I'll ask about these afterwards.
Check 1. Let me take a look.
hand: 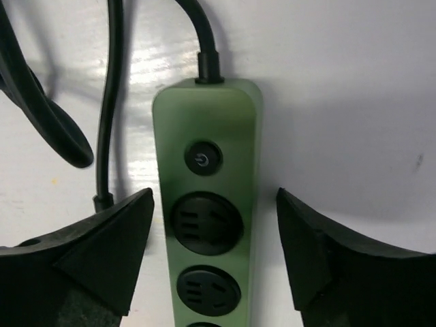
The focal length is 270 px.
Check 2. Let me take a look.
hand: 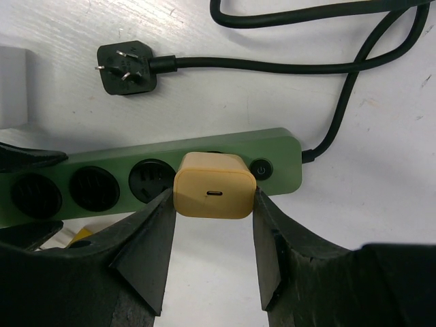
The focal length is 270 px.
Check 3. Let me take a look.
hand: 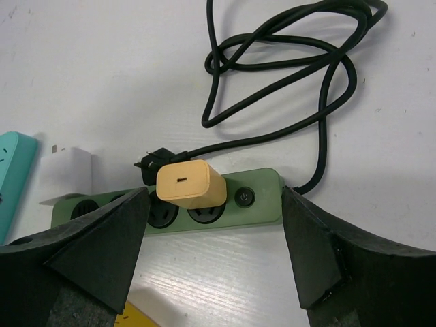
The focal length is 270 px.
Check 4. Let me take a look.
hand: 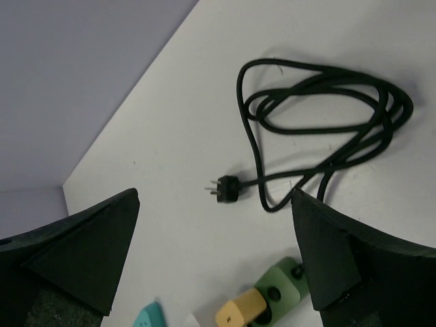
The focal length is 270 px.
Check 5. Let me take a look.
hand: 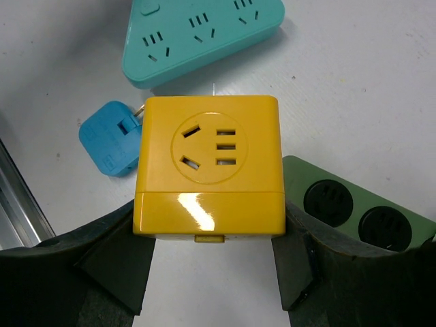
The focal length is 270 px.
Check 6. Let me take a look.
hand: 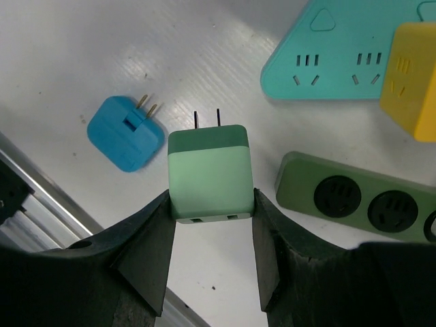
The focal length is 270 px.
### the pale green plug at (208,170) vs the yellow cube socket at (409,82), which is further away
The yellow cube socket.

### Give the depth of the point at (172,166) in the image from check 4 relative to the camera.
460 mm.

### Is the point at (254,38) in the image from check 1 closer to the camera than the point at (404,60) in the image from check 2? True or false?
True.

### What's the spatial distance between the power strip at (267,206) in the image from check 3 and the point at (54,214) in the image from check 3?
232 mm.

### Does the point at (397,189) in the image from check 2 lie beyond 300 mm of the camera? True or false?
False.

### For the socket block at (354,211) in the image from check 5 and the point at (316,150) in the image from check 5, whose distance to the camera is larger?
The point at (316,150) in the image from check 5.

